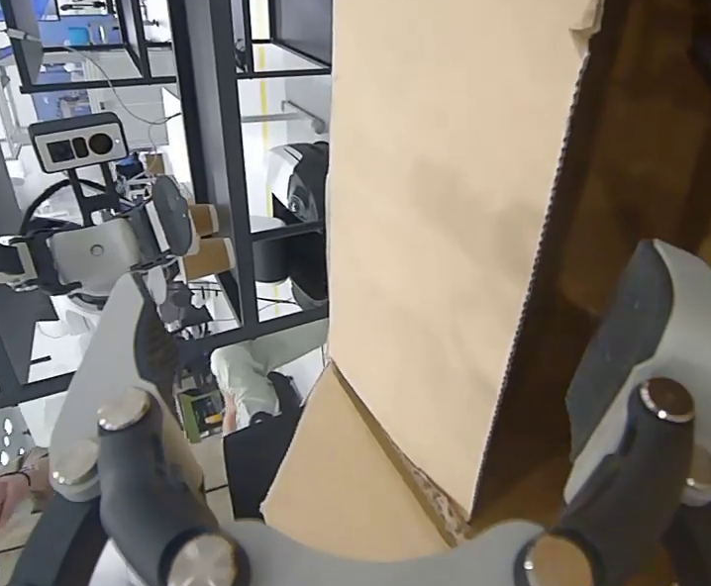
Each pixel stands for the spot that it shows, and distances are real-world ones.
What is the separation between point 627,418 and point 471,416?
90 mm

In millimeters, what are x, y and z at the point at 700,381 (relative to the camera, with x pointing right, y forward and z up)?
(55, 73, -15)

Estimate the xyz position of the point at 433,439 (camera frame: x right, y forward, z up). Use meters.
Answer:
(0.028, 0.183, -0.056)

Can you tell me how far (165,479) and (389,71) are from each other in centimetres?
12.0

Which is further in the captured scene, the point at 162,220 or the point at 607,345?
the point at 162,220

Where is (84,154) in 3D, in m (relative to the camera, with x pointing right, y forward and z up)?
(-0.216, 0.388, 0.106)

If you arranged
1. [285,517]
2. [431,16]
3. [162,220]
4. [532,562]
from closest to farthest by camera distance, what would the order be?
[532,562]
[431,16]
[285,517]
[162,220]

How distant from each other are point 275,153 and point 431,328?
1.533 m

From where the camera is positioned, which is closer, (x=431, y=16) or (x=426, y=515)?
(x=431, y=16)

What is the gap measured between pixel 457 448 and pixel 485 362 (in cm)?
4.2

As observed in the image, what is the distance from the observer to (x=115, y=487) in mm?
76

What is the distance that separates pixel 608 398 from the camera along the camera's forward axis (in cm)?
7.9

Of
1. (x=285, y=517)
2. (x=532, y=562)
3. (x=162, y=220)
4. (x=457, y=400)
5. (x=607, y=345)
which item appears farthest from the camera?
(x=162, y=220)

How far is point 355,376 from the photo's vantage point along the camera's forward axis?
0.732ft

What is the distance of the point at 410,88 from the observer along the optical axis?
13.6cm

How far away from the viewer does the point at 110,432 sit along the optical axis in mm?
84

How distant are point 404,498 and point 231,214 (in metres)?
0.558

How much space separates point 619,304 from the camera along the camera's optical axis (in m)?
0.088

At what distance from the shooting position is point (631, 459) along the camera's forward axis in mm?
68

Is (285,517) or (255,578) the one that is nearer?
(255,578)

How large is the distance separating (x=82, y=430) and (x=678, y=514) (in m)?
0.100

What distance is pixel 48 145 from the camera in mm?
374

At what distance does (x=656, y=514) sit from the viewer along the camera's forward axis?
64 millimetres
